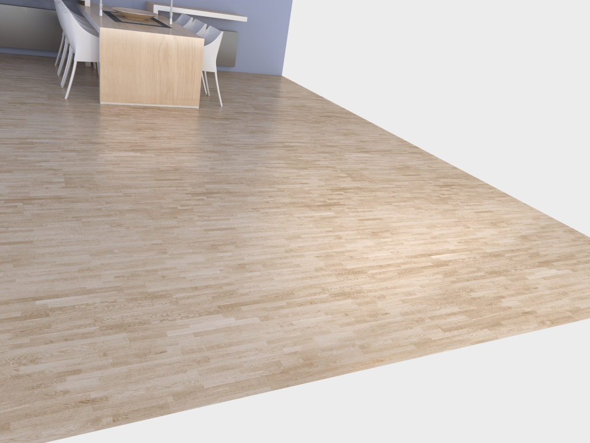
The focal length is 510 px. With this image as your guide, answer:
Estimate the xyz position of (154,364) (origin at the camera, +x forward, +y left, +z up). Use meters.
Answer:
(1.92, 0.53, -0.54)

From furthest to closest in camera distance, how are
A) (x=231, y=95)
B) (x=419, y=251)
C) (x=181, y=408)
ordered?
(x=231, y=95) > (x=419, y=251) > (x=181, y=408)

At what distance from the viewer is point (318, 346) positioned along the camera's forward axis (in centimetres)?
216

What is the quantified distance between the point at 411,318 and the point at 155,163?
89.4 inches

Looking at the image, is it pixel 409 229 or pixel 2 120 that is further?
pixel 2 120

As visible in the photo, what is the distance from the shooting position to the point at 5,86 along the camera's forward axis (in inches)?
199

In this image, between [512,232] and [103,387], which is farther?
[512,232]

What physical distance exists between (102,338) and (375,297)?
131cm

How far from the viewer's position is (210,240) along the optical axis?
9.39 feet

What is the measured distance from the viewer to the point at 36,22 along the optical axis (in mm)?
6439

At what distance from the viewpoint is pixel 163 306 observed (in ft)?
7.37

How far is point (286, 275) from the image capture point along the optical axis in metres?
2.65

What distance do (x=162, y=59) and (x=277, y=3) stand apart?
10.8 feet

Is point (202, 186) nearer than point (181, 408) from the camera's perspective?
No

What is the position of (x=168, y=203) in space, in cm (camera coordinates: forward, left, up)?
(322, 80, 11)

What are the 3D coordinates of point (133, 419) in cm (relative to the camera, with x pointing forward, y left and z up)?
(167, 53, -65)

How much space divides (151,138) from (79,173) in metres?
1.01

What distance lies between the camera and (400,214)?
365cm

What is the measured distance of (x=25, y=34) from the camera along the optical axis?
254 inches

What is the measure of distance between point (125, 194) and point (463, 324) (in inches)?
84.4

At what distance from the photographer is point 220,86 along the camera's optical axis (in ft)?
22.1

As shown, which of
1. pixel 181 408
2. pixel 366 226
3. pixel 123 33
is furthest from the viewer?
pixel 123 33

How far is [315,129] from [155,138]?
72.1 inches
